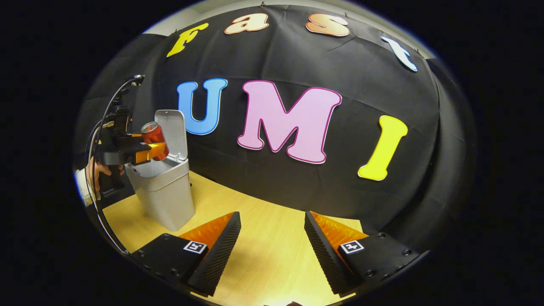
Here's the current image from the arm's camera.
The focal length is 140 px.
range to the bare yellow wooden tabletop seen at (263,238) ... 0.444 metres
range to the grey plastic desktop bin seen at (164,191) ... 0.303 metres
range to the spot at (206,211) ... 0.519 metres
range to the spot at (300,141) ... 0.465 metres
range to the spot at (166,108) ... 0.548 metres
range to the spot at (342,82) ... 0.352 metres
